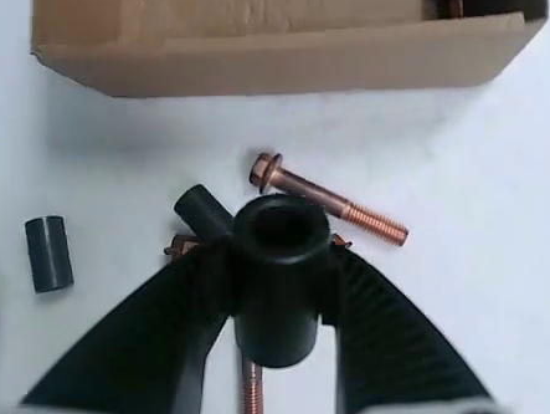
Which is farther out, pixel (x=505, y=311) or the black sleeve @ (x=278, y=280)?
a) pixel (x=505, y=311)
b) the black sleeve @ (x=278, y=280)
a) pixel (x=505, y=311)
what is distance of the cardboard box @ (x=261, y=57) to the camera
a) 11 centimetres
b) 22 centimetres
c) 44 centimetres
b) 22 centimetres
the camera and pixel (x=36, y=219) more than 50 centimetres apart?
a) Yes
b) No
b) No
